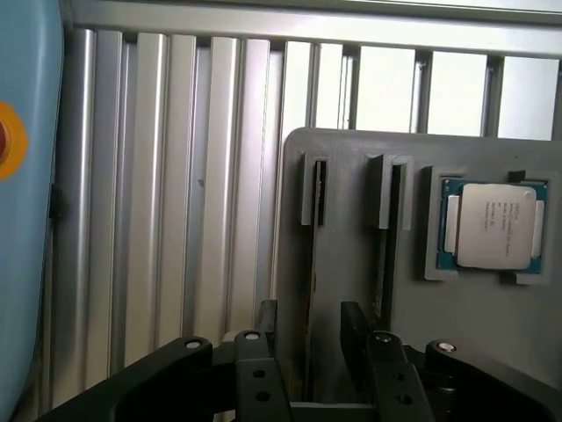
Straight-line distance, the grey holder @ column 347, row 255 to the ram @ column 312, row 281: 2.6 centimeters.
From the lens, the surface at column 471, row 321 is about 18.6 centimeters away.
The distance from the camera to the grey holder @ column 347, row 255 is 18.4 centimeters.
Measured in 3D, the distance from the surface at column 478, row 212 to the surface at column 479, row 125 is 5.4 centimeters.
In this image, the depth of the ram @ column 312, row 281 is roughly 17.2 centimeters.
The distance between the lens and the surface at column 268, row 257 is 19.3 centimeters.
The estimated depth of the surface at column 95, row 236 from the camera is 19.1 centimeters.
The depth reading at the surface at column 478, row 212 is 17.0 centimeters.
